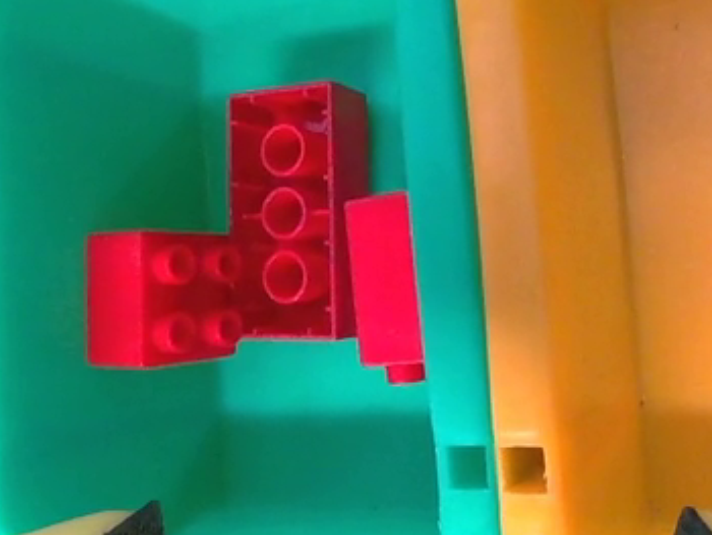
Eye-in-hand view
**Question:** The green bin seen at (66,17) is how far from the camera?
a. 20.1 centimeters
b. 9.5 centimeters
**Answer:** a.

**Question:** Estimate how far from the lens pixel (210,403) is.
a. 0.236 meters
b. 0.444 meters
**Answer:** a.

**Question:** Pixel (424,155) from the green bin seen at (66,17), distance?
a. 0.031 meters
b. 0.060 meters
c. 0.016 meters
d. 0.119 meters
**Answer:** d.

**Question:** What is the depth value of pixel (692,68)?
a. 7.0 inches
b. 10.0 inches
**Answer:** a.

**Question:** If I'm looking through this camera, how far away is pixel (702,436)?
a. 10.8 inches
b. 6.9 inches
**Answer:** b.

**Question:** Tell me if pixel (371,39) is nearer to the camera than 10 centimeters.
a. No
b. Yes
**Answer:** a.

